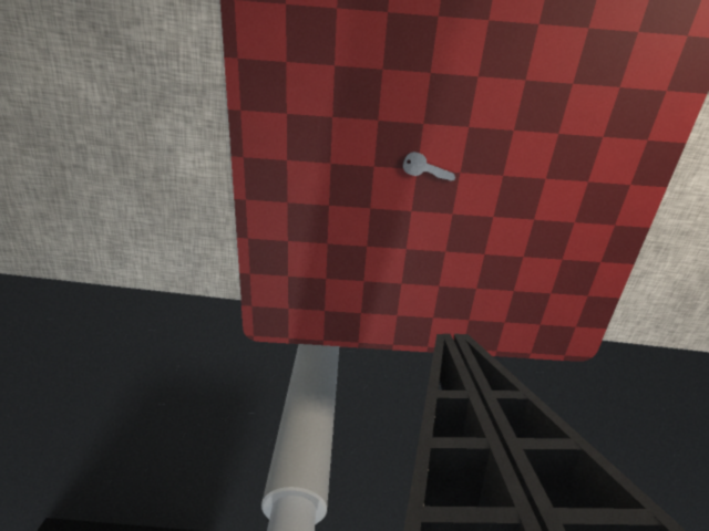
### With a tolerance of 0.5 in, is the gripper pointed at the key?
No

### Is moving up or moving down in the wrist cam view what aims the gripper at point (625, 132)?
Up

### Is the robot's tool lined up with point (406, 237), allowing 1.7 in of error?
No

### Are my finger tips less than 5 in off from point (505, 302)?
No

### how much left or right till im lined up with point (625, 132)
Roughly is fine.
Right by 8 in

